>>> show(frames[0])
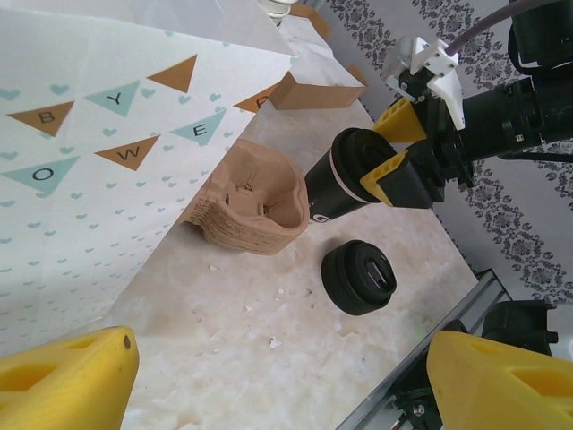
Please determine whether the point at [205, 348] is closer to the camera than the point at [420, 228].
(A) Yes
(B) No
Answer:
A
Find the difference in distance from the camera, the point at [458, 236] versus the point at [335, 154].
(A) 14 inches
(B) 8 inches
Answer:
A
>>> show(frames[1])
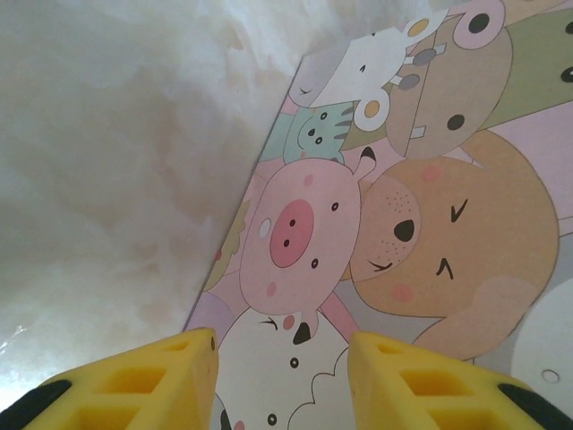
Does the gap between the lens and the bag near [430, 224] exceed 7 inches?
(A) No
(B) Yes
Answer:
A
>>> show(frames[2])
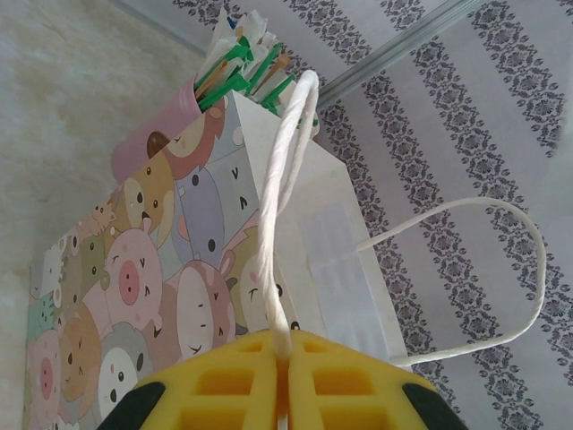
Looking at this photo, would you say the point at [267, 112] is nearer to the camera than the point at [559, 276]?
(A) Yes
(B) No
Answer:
A
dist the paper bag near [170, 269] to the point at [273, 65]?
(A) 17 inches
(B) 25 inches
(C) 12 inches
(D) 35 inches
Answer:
C
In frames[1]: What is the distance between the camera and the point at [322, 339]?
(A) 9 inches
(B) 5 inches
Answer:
B
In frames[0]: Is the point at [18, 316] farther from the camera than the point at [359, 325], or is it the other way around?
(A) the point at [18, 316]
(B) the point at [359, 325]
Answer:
B
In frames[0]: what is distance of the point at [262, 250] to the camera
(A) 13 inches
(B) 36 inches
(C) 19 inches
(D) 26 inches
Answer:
A
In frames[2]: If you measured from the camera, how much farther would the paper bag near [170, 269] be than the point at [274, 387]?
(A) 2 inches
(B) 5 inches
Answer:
B
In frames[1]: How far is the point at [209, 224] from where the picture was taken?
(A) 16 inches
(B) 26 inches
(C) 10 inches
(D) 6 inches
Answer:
D
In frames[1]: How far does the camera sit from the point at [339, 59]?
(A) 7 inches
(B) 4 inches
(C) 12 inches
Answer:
A
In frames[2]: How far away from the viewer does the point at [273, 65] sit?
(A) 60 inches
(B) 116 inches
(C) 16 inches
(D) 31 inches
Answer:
C
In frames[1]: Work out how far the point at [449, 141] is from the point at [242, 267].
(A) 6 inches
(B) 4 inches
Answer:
B
